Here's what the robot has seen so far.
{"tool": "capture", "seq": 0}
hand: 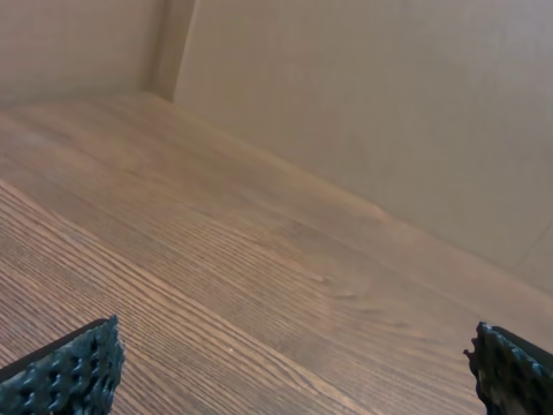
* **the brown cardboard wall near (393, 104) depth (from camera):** 56 centimetres.
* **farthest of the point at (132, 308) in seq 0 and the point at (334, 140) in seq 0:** The point at (334, 140) in seq 0.
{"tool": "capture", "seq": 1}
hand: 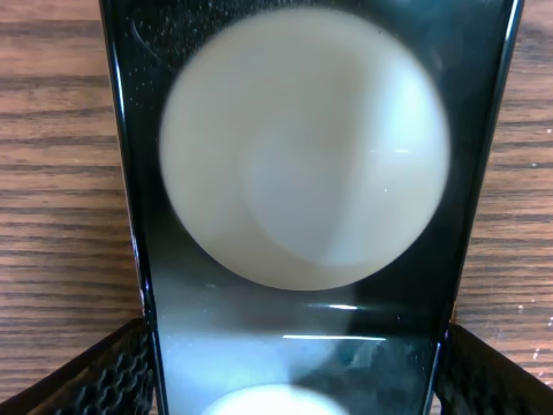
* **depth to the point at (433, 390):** 9 centimetres.
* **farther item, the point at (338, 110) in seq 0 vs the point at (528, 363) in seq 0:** The point at (338, 110) in seq 0.
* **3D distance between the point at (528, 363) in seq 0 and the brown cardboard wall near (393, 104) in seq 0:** 54 centimetres.
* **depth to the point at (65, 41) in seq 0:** 57 centimetres.
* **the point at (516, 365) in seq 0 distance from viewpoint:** 8 centimetres.
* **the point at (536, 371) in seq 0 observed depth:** 7 centimetres.
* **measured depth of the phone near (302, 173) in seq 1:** 7 centimetres.
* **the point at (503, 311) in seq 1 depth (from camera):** 9 centimetres.
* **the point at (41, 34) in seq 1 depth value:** 8 centimetres.
